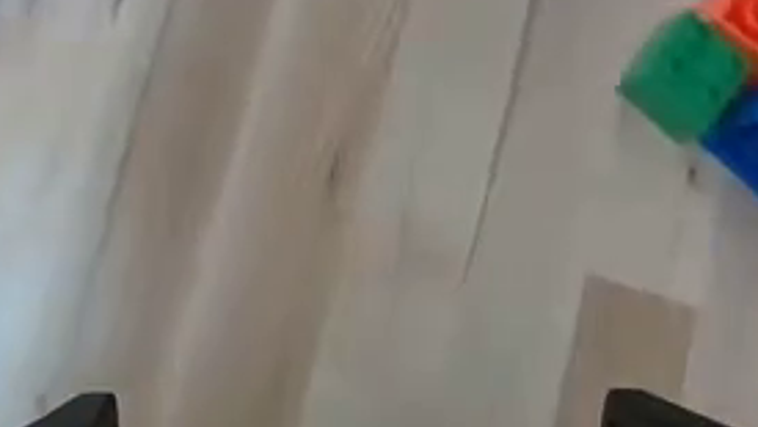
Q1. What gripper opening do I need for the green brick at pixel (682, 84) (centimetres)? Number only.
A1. 3.5

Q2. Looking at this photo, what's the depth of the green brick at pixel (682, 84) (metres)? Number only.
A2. 0.311

